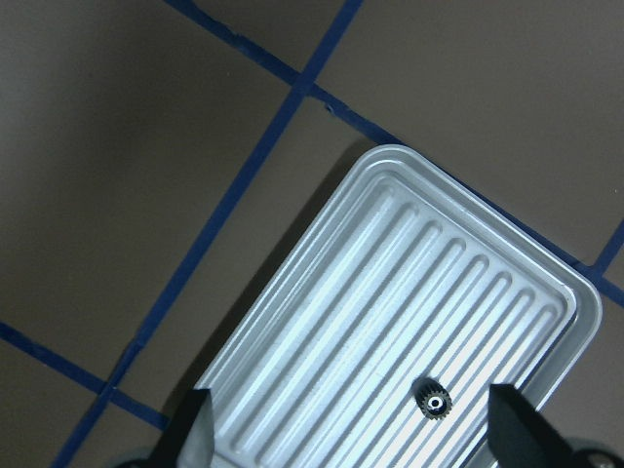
Looking at this photo, what's the depth of the surface at (196, 81)?
a: 18.1 cm b: 11.5 cm c: 28.4 cm
=> c
From this vantage point, how far off is the surface at (166, 323)?
a: 77.3 cm b: 47.8 cm c: 29.6 cm
=> c
Tell me how far into the scene the surface at (22, 358) sits, measured from the camera.
a: 3.7 cm b: 7.4 cm c: 29.3 cm d: 14.7 cm
=> c
What's the distance between the surface at (471, 101) and the surface at (22, 358)?
a: 33.7 cm b: 19.3 cm
=> a
